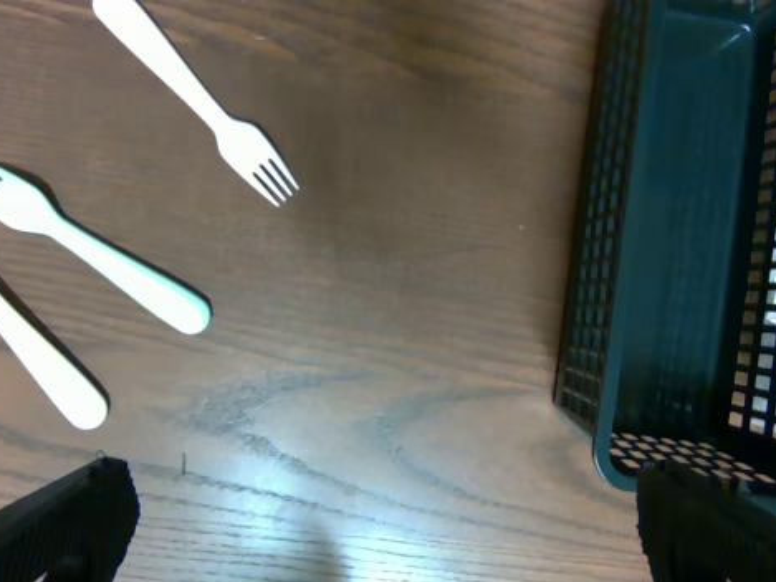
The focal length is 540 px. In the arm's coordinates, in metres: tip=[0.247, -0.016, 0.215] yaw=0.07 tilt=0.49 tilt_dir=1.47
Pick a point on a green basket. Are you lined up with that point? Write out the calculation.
Green basket: pixel (705, 248)
Spot straight below the gripper: (340, 364)
Gap right in the picture ≈ 0.229 m
Gap up in the picture ≈ 0.074 m
Picture right, in the arm's axes = (cos(yaw), sin(yaw)) = (cos(0.07), sin(0.07)) = (0.998, 0.070)
Picture up, in the arm's axes = (-sin(yaw), cos(yaw)) = (-0.070, 0.998)
Move = gap right × picture right + gap up × picture up = 0.229 × (0.998, 0.070) + 0.074 × (-0.070, 0.998) = (0.223, 0.090) m
New position = tip + move = (0.247, -0.016) + (0.223, 0.090) = (0.470, 0.074) m
Length of the move = √(0.223² + 0.090²) = 0.240 m
Lined up (within 0.02 m)? 0.240 ≥ 0.02, so no
